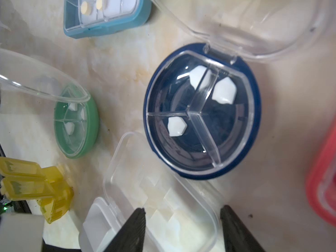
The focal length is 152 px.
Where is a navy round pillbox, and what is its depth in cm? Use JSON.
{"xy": [203, 112], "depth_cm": 9.6}
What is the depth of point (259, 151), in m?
0.09
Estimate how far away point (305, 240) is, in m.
0.08
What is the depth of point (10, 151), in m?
0.32
